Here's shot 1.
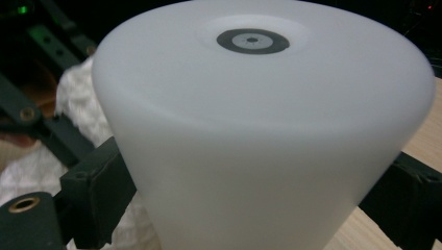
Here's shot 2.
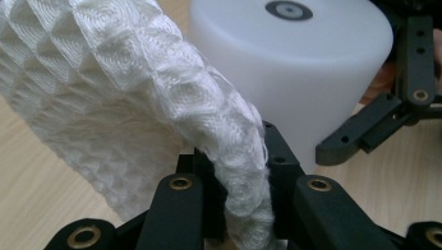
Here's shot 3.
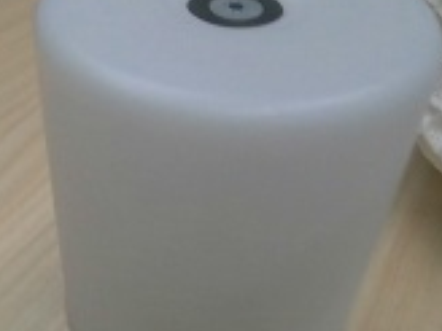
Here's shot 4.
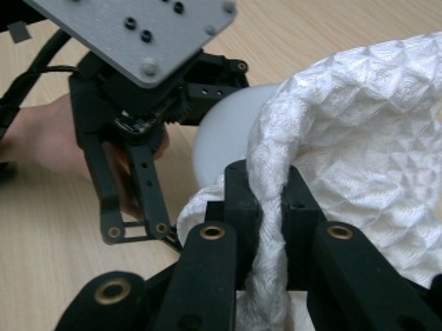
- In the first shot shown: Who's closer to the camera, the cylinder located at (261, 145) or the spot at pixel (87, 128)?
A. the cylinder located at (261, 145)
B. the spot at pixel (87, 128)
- A.
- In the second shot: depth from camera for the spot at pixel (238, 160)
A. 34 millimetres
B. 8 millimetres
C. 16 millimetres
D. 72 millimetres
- D.
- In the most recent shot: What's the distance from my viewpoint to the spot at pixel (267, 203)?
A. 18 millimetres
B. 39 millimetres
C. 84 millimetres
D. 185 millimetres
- C.
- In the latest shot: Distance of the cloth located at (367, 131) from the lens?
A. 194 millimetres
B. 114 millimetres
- B.
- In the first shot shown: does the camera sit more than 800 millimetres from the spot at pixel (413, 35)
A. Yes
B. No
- A.
